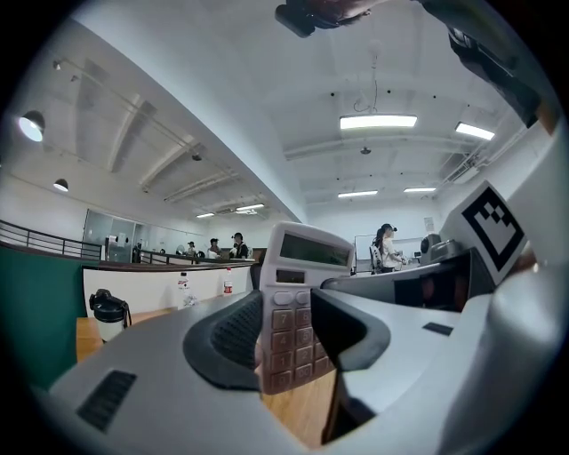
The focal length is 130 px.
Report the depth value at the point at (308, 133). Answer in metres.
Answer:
2.423 metres
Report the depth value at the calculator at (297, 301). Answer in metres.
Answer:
0.101 metres
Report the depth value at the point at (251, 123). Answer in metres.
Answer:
1.586 metres
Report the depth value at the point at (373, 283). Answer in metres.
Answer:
0.079 metres
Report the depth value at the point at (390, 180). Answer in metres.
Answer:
3.491 metres
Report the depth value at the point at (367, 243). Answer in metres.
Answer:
4.087 metres
